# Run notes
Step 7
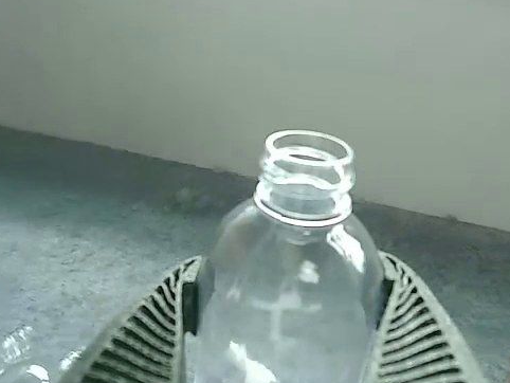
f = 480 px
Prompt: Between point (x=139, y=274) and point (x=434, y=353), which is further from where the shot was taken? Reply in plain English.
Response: point (x=139, y=274)

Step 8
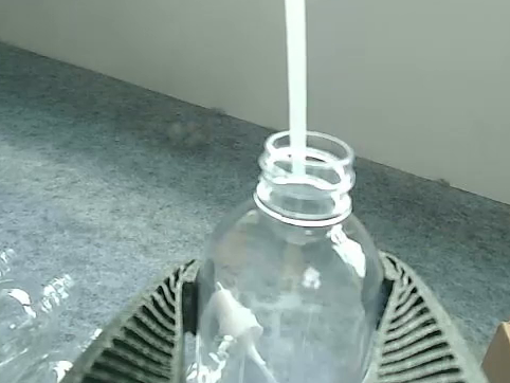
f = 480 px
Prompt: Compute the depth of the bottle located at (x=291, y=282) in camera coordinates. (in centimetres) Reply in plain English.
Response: Depth: 10.8 centimetres.

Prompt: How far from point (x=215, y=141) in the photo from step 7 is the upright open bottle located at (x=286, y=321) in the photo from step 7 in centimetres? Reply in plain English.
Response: Around 43.7 centimetres.

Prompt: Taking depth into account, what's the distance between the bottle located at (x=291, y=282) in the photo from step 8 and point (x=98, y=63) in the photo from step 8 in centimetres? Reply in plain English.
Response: About 52.5 centimetres.

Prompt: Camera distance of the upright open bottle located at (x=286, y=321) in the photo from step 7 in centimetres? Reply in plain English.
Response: 10.9 centimetres or so.

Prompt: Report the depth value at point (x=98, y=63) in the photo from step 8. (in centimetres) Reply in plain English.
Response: I'd say 56.8 centimetres.

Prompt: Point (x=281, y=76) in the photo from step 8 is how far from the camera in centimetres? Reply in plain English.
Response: Estimated at 47.6 centimetres.

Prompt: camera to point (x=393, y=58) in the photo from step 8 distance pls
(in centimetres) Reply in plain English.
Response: That's 42.2 centimetres.

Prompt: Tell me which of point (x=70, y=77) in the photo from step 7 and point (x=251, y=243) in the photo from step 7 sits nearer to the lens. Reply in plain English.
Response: Point (x=251, y=243) in the photo from step 7 is closer.

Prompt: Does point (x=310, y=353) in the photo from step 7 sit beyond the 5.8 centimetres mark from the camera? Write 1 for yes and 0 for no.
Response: 1

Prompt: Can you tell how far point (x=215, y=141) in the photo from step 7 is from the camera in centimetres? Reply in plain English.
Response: About 53.4 centimetres.

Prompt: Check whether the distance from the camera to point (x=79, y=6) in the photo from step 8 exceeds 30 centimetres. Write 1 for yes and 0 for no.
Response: 1

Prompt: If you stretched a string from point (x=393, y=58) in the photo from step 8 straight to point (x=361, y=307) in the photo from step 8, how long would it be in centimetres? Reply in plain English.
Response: It comes to 36.1 centimetres.

